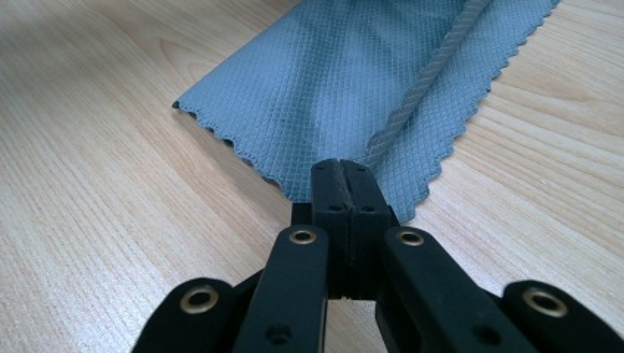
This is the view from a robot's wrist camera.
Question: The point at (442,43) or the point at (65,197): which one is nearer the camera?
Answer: Of the point at (442,43) and the point at (65,197), the shallower in depth is the point at (65,197).

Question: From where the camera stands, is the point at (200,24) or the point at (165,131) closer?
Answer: Checking the point at (200,24) against the point at (165,131), the one with less depth is the point at (165,131).

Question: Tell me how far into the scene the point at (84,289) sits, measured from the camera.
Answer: The scene depth at the point at (84,289) is 0.112 m.

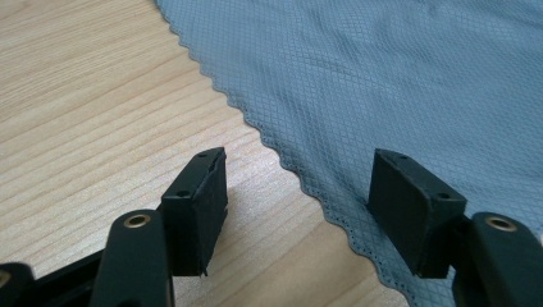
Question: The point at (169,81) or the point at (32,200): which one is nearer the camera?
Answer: Of the point at (169,81) and the point at (32,200), the shallower in depth is the point at (32,200).

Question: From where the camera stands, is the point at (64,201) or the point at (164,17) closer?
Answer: Checking the point at (64,201) against the point at (164,17), the one with less depth is the point at (64,201).

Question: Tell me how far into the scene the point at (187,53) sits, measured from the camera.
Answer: The scene depth at the point at (187,53) is 0.151 m.

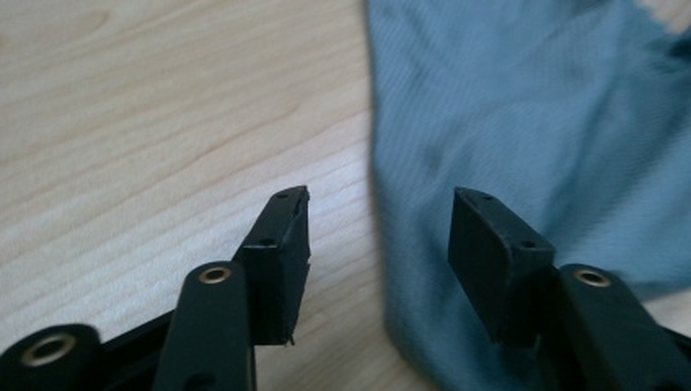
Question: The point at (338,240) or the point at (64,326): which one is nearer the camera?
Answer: Of the point at (338,240) and the point at (64,326), the shallower in depth is the point at (64,326).

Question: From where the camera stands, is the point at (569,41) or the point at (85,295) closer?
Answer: Checking the point at (569,41) against the point at (85,295), the one with less depth is the point at (85,295).

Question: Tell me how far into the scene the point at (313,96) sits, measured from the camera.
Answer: The scene depth at the point at (313,96) is 0.153 m.

